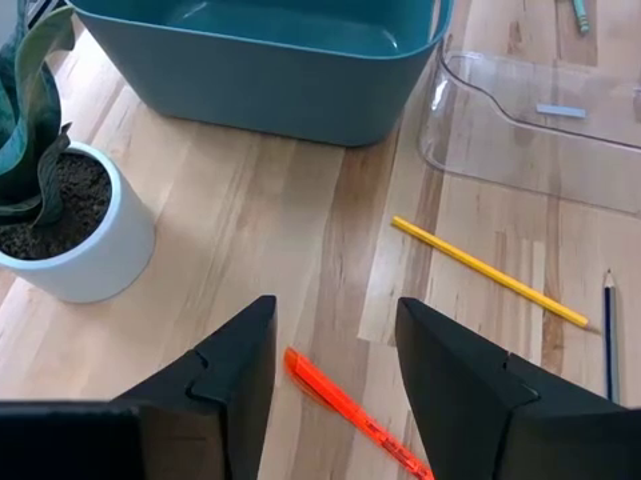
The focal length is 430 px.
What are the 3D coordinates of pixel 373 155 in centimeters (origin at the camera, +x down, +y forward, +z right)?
(-7.5, 38.5, 4.6)

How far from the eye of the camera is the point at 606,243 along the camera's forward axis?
357 mm

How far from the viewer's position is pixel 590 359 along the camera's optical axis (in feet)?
1.04

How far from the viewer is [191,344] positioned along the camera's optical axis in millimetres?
312

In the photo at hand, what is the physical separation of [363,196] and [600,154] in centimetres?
21.7

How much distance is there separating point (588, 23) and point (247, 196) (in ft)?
1.33

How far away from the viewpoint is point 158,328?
31.6 centimetres

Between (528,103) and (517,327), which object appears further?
(528,103)

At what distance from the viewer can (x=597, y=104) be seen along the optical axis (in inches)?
16.44

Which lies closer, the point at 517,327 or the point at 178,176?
the point at 517,327

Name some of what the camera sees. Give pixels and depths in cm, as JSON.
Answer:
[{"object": "red pen", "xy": [357, 416], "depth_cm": 29.3}, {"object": "yellow pencil", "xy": [489, 272], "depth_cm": 33.8}]

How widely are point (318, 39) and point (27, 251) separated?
1.080 feet

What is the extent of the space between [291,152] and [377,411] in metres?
0.22

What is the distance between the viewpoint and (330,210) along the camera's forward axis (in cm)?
36.1

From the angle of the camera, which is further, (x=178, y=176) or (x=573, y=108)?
(x=573, y=108)

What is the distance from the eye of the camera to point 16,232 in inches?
10.67

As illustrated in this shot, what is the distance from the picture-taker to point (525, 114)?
1.348 ft

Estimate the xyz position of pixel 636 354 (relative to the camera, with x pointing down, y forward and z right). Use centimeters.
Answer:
(8.4, 32.2, 23.1)
